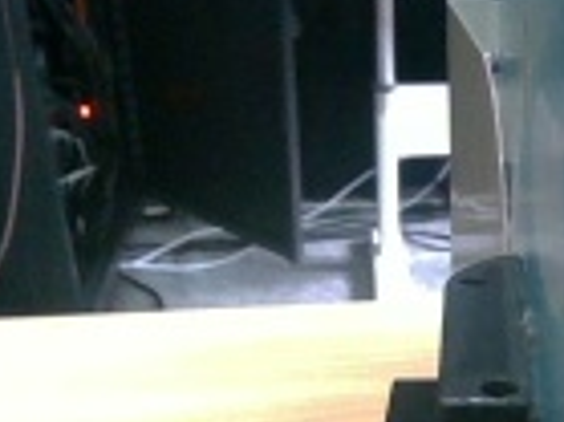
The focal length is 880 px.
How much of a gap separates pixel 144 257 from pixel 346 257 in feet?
1.410

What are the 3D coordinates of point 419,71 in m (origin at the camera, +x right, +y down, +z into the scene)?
(0.302, -0.300, 1.918)

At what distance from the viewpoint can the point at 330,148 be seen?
6.526 feet

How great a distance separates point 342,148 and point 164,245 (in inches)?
17.54

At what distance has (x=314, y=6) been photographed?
73.03 inches

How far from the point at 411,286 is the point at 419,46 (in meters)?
0.518

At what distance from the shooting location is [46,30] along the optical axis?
6.315ft

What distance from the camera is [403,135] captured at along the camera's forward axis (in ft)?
5.963

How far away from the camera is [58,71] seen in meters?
1.936

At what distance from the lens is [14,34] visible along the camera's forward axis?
129.6cm

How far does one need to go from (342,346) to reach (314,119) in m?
1.571

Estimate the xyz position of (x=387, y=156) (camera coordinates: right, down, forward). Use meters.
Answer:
(0.221, -0.112, 1.825)

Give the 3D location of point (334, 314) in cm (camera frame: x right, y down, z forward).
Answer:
(2.8, 5.2, 44.7)

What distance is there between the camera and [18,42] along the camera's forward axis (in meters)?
1.308

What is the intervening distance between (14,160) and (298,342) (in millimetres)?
1007

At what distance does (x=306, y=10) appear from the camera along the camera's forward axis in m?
1.861

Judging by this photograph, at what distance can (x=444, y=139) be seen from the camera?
5.970 feet
